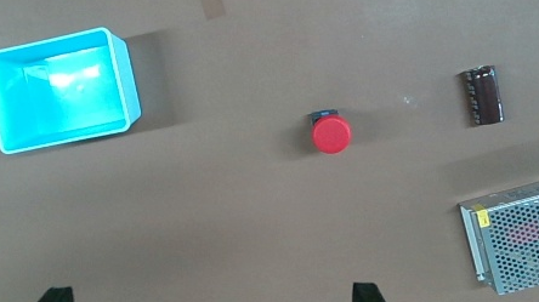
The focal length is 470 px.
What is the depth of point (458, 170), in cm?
53.7
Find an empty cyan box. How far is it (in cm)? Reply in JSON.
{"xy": [58, 89], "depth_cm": 55.8}
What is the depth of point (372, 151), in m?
0.54
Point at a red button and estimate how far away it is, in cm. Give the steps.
Position in the image: (330, 134)
Edge pixels: (311, 135), (351, 135)
Size in pixels = 351 - 311 = 40 px
Real size: about 4.0 cm
Distance from the camera = focal length * real size / size in pixels = 470 * 4.0 / 40 = 47.0 cm
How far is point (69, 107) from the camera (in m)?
0.56
